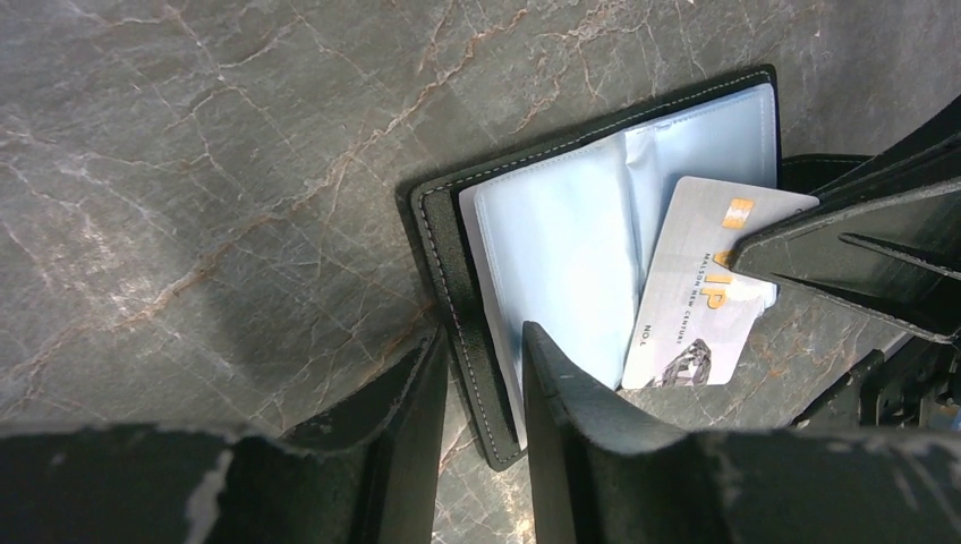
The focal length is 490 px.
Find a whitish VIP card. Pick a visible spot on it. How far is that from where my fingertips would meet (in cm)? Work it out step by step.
Where the fingertips would meet: pixel (481, 334), depth ≈ 14.9 cm
Whitish VIP card: pixel (702, 303), depth ≈ 18.9 cm
Ahead = object depth - fingertip depth = 18.9 - 14.9 = 4.0 cm
Right of the fingertips ≈ 8.5 cm
Down from the fingertips ≈ -0.7 cm
Total distance = sqrt(ahead^2 + right^2 + down^2) = sqrt(4.0^2 + 8.5^2 + (-0.7)^2) = 9.4 cm
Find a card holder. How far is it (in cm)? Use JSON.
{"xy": [648, 144], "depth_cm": 16.4}
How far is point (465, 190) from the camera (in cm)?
13.9
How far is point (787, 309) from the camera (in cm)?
24.2
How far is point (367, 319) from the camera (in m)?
0.141
